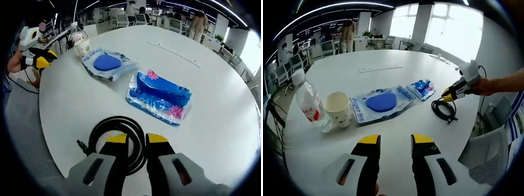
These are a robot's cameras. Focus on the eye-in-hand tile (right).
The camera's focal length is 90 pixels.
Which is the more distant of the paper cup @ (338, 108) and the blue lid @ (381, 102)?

The blue lid.

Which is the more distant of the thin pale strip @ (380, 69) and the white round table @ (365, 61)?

The white round table.

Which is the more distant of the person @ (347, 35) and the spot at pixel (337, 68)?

The person @ (347, 35).

